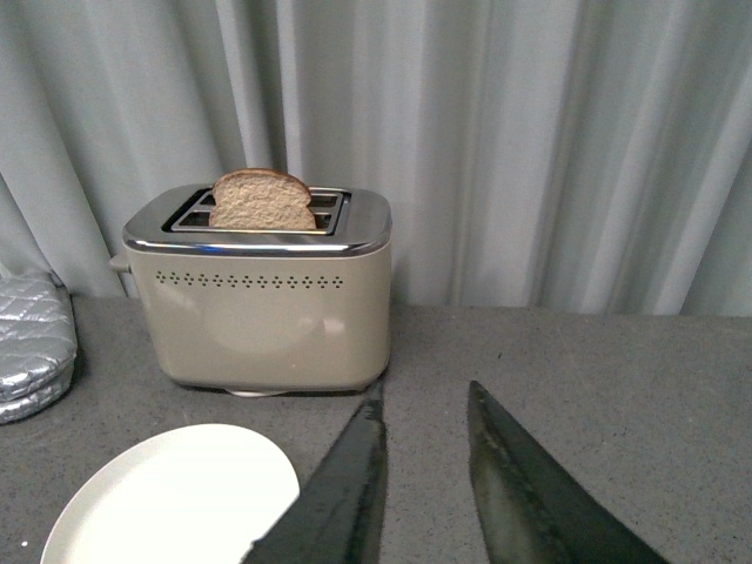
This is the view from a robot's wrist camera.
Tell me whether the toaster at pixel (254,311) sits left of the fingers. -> Yep
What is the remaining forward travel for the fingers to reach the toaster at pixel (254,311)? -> 284 mm
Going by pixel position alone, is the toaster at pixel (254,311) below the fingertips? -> Nope
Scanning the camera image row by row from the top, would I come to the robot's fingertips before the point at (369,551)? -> Yep
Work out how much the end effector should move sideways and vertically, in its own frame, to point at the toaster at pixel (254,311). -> 121 mm to the left, 164 mm down
